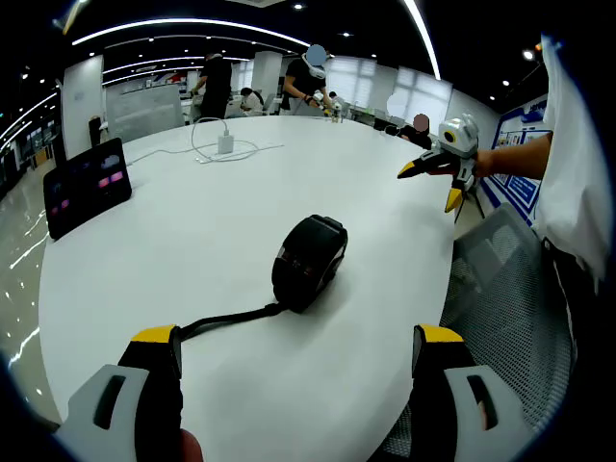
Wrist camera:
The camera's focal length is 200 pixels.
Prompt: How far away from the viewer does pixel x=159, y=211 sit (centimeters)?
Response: It's roughly 28.9cm from the lens.

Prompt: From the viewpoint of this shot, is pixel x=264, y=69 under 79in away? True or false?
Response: false

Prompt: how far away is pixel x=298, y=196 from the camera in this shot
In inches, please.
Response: I'd say 15.1in.

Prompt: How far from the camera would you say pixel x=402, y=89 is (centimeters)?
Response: 404.5cm or so.

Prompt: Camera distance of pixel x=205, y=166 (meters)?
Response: Looks like 0.441m.

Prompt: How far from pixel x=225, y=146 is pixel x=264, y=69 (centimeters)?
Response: Straight line: 633.7cm.

